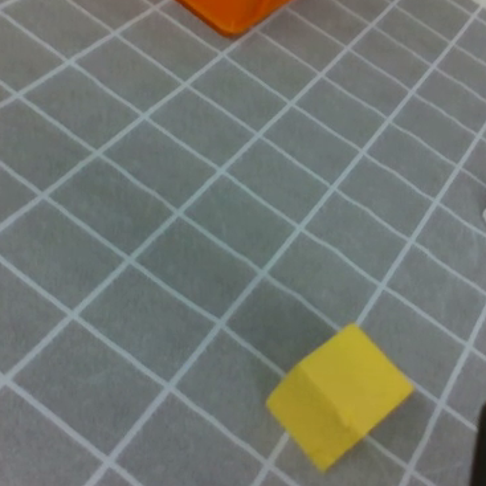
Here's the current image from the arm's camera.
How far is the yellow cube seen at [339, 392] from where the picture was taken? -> 29.2 centimeters.
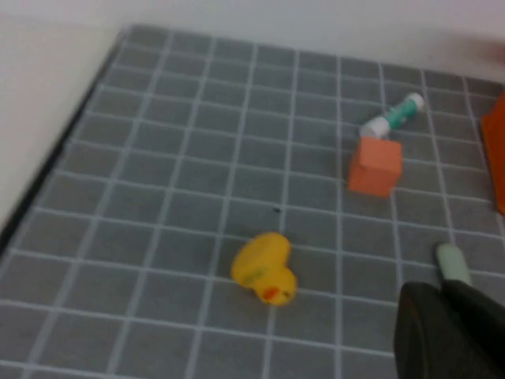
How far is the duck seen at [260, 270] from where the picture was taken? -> 32.5 centimeters.
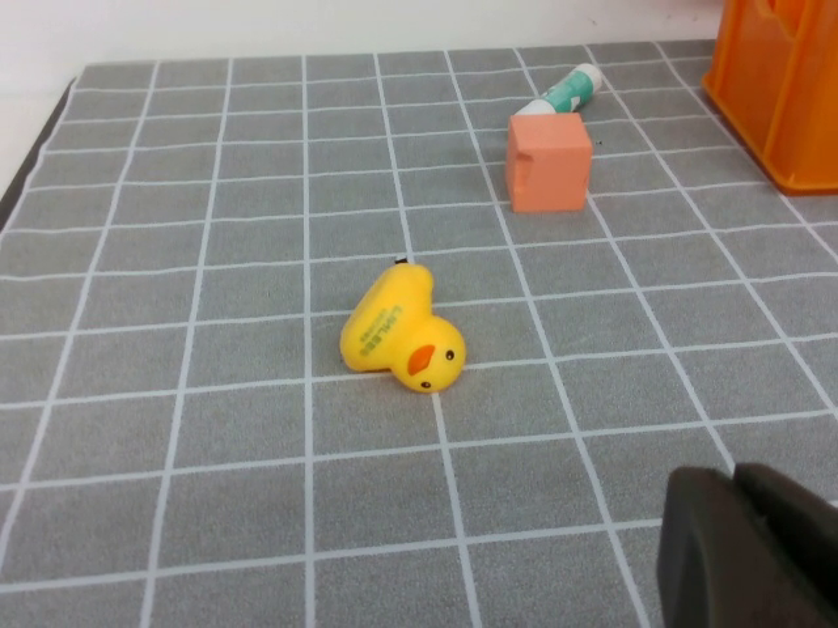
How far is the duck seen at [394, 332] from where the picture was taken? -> 28.8 centimeters.
